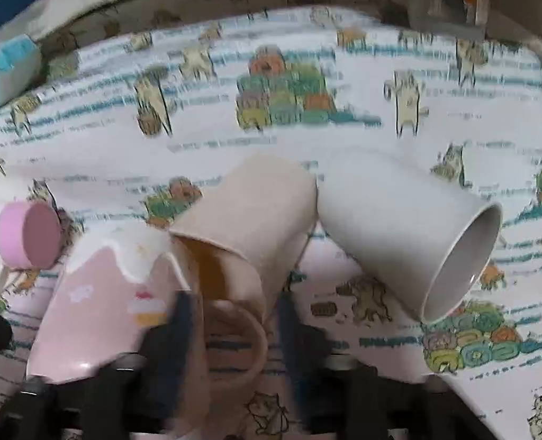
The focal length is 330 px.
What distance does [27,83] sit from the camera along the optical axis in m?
0.259

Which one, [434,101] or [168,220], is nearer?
[434,101]

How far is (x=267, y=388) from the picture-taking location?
158 millimetres

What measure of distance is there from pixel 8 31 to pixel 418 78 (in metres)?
0.420

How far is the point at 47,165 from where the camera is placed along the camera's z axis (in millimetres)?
244

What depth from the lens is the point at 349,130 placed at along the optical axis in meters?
0.240

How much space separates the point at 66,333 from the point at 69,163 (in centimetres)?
20.4

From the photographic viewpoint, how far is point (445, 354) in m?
0.162

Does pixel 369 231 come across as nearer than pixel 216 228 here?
No

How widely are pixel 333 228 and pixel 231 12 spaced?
26.8 centimetres

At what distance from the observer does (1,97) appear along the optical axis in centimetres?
21.5

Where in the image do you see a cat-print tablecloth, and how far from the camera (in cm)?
(341,114), 23.4 cm

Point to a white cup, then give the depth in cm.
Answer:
(409,230), 16.5 cm

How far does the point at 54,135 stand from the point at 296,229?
0.717 ft

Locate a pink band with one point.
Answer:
(6,236)

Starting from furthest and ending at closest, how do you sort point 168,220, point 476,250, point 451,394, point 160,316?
point 168,220, point 476,250, point 160,316, point 451,394

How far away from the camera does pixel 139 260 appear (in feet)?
0.431

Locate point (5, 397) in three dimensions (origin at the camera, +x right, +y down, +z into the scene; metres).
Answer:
(-0.175, 0.123, 0.139)

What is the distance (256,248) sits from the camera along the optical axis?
0.161 m

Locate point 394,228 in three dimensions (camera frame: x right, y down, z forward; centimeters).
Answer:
(7.0, 0.5, 17.5)
